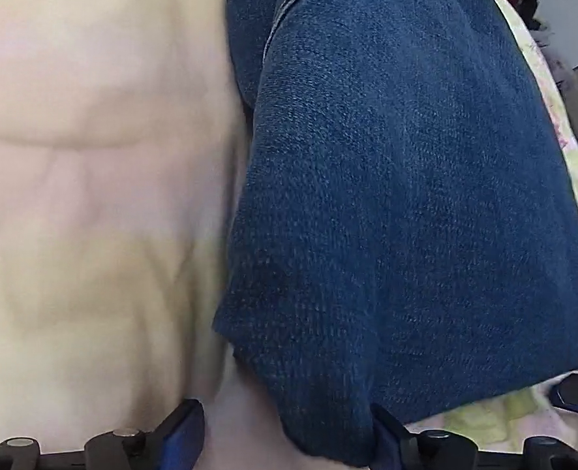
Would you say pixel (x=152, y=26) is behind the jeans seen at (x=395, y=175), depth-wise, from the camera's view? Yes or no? yes
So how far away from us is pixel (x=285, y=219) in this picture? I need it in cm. Looks like 15.4 cm.
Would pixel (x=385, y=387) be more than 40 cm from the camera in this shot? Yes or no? no
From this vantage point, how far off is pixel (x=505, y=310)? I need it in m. Roughly 0.212 m from the viewpoint.
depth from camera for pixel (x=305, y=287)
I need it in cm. Maybe 14.5 cm.
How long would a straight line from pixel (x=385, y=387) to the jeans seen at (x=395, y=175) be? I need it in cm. Close to 8.1 cm.
